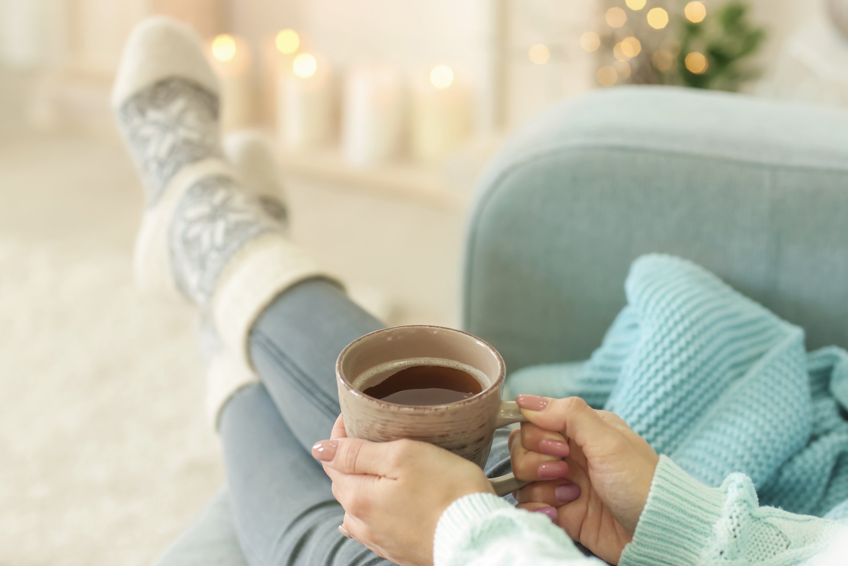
I want the one farther from the camera, the spot at pixel 777,388 or the mug rim at 420,407. The spot at pixel 777,388, I'd say.
I want the one farther from the camera, the knitted sock at 197,197 or the blurred candle at 371,115. The blurred candle, I'd say.
I want the one farther from the camera, the spot at pixel 75,81 or the spot at pixel 377,383. The spot at pixel 75,81, I'd say.
I want the one farther from the camera, the ceramic mug at 427,419 or the spot at pixel 288,441. The spot at pixel 288,441, I'd say.
